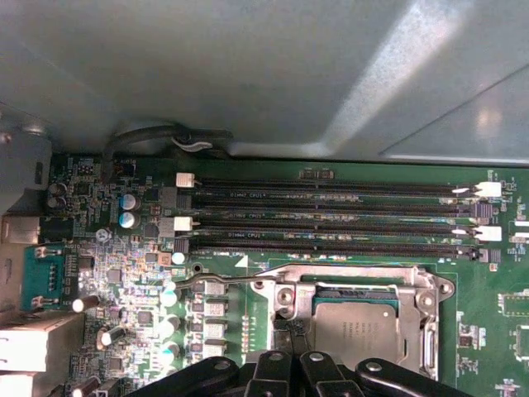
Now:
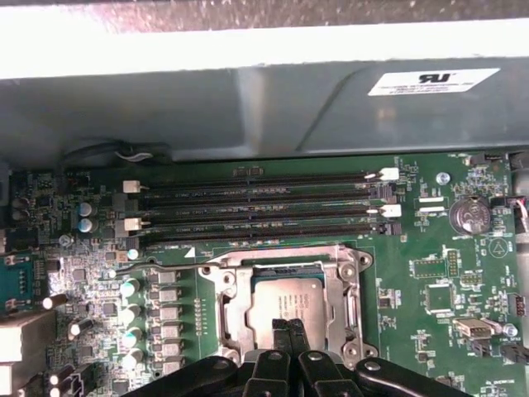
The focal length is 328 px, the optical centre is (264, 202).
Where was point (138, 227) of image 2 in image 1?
[189, 227]
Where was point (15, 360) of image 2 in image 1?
[38, 370]
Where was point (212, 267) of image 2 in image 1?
[266, 281]
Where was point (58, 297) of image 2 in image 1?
[89, 299]
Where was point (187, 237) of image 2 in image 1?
[240, 244]
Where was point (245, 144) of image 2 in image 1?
[322, 141]
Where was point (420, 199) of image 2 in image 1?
[516, 222]
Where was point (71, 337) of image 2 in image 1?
[100, 347]
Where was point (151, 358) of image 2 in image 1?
hidden
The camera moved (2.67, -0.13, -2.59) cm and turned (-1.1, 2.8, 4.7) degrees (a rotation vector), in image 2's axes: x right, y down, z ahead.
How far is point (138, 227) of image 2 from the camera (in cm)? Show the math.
Match in image 1: (189, 227)
Lens distortion: small
Corrected for the turn = (189, 227) rotated by (1.1, -2.8, -4.7) degrees = (174, 228)
Parallax in x = 174 − 138 = 36 px
Pixels from centre = 174 − 264 = -90 px
Depth = (focal length × move right − pixels from centre × move ahead) ÷ parallax = (328 × 2.67 − (-90) × (-2.59)) ÷ 36 = (875.76 − 233.1) ÷ 36 = 642.66 ÷ 36 = 17.9 cm
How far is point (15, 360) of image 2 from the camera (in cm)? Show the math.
Match in image 1: (38, 370)
Lens distortion: small
Corrected for the turn = (38, 370) rotated by (1.1, -2.8, -4.7) degrees = (31, 387)
Parallax in y = 387 − 360 = 27 px
Pixels from centre = 387 − 202 = 185 px
Depth = (focal length × move down − pixels from centre × move ahead) ÷ parallax = (328 × (-0.13) − 185 × (-2.59)) ÷ 27 = (-42.64 − (-479.15)) ÷ 27 = 436.51 ÷ 27 = 16.2 cm
